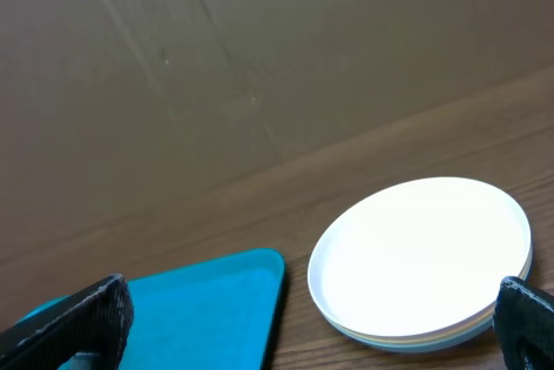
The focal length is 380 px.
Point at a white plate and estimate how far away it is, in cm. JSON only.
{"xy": [417, 253], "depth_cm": 34.1}
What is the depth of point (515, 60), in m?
0.558
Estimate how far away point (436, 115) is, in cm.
57.4
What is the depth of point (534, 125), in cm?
44.7
